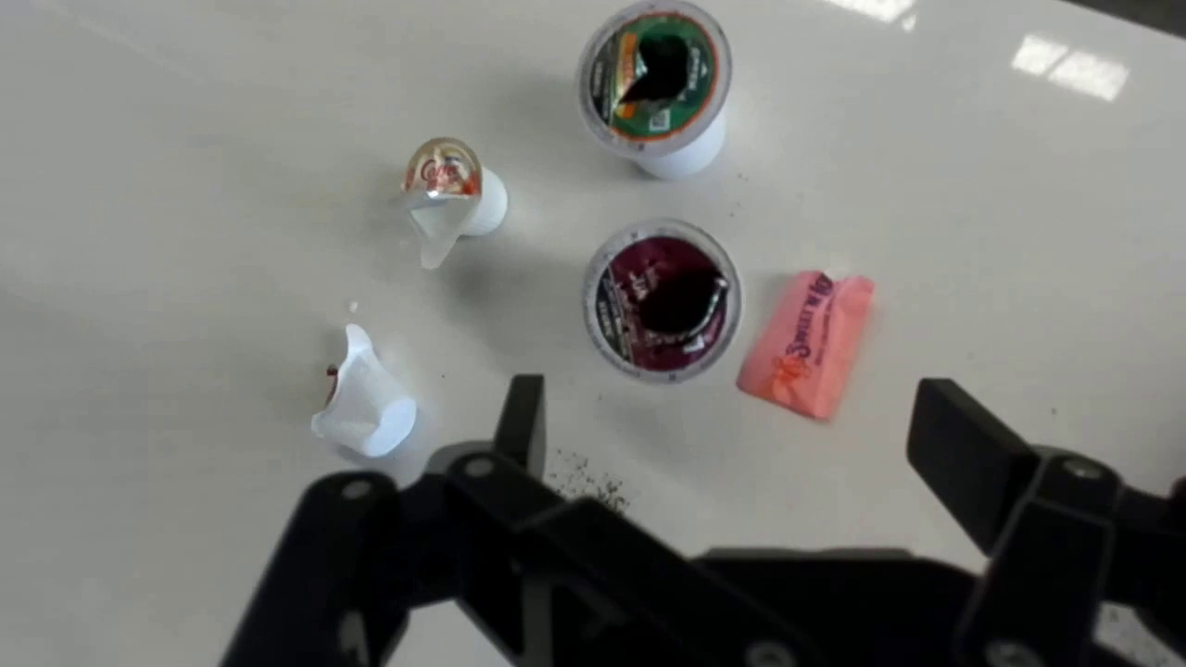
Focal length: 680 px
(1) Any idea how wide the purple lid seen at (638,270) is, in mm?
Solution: Roughly 48 mm
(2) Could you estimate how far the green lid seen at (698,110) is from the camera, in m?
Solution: Roughly 0.203 m
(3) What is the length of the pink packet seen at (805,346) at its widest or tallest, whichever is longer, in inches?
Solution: Roughly 1.8 in
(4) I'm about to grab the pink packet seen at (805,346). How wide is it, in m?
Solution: Roughly 0.032 m
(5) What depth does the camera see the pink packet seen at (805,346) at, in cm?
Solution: Roughly 22.5 cm
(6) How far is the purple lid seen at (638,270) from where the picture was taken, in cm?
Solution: Roughly 20.4 cm
